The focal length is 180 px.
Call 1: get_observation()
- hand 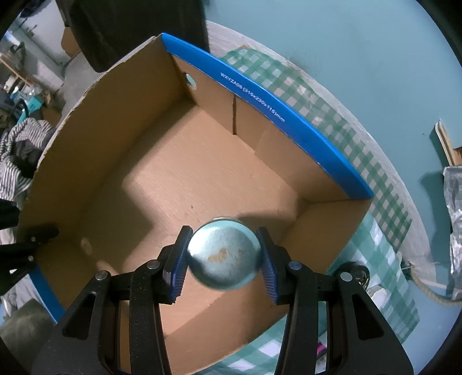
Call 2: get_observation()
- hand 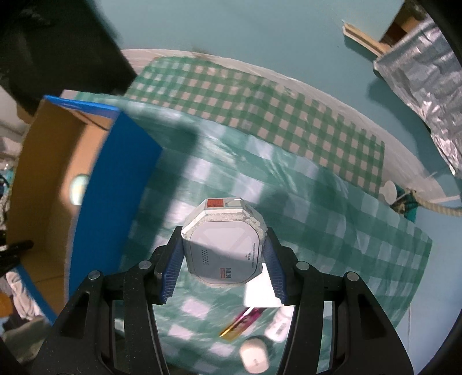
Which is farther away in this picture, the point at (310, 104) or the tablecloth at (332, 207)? point at (310, 104)
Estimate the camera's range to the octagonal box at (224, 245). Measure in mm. 97
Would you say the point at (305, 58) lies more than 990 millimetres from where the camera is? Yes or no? no
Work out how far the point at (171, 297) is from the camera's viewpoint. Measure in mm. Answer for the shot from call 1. 64
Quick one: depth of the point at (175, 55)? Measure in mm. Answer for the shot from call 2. 640
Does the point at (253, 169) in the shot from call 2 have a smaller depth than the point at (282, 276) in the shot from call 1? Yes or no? no
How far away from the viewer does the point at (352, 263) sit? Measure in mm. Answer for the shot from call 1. 180
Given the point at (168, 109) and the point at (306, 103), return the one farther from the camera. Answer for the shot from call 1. point at (306, 103)
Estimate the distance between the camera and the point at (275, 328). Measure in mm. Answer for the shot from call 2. 161
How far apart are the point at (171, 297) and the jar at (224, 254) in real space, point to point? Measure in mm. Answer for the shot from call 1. 36
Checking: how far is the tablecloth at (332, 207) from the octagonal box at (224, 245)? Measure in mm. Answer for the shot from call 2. 181
